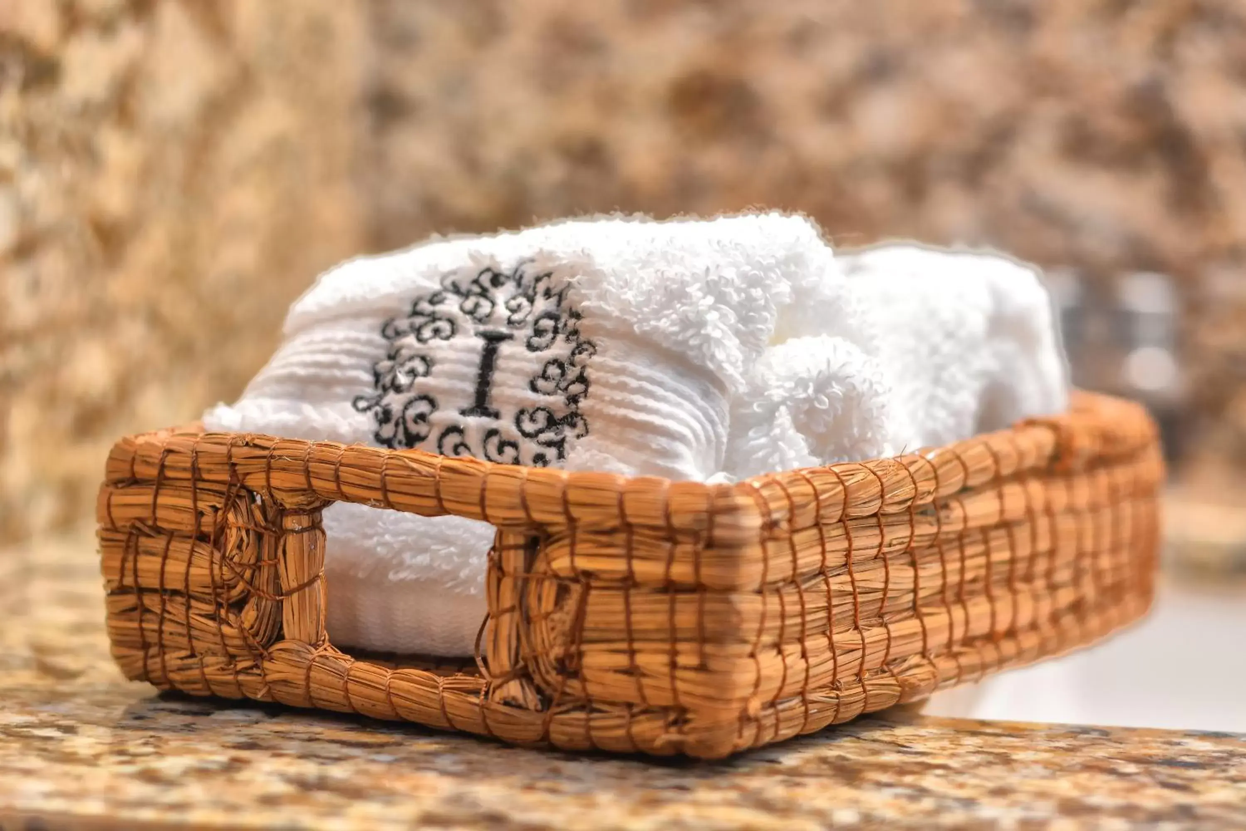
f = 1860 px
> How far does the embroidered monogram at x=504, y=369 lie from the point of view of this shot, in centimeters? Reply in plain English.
Measured from the camera, the embroidered monogram at x=504, y=369 is 48 cm away.
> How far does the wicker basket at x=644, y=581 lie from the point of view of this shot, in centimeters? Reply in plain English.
Measured from the camera, the wicker basket at x=644, y=581 is 43 cm away.
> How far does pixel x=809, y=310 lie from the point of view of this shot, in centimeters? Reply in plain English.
Measured from the camera, pixel x=809, y=310 is 50 cm away.
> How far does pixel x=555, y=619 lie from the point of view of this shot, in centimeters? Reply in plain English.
Measured from the camera, pixel x=555, y=619 is 44 cm away.
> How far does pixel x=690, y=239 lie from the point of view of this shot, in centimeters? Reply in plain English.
Measured from the camera, pixel x=690, y=239 is 47 cm away.
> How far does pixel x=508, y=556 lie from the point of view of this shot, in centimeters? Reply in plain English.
Measured from the camera, pixel x=508, y=556 is 44 cm away.
